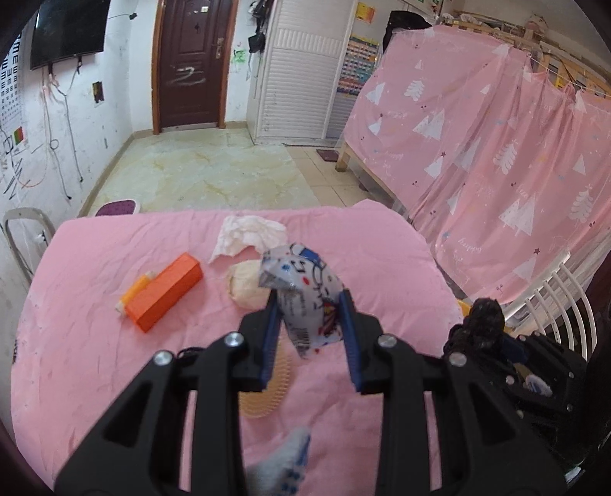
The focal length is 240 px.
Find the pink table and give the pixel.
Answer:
(94, 274)

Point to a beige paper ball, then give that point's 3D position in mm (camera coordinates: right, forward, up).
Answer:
(246, 282), at (-54, 210, -32)

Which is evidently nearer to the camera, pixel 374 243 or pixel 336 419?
pixel 336 419

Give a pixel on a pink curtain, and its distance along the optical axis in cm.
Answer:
[498, 159], 87.7 cm

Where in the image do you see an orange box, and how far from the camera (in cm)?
(165, 290), 19.1 cm

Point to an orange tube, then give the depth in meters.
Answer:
(134, 292), 0.186 meters

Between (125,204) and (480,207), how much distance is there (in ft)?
6.871

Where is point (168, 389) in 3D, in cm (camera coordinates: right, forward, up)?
(-4.2, 5.4, -4.4)

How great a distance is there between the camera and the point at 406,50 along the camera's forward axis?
3.940 ft

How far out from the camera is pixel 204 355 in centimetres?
7.0

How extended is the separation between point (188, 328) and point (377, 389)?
18.9 cm

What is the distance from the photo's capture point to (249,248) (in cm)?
27.8

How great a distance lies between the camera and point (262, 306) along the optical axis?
22.0cm

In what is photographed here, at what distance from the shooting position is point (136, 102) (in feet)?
5.963

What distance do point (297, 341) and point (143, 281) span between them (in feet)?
0.599

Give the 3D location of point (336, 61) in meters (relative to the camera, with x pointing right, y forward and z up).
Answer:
(0.301, 1.809, 1.857)

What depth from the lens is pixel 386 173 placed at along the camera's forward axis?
1.556 meters

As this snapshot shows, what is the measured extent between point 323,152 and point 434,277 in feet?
7.692

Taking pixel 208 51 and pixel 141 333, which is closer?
pixel 141 333

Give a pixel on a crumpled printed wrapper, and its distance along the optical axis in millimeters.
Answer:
(302, 290), 101 millimeters

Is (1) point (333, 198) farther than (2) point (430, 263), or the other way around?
(1) point (333, 198)

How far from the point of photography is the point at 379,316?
0.242m

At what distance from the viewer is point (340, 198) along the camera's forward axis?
182.4 centimetres
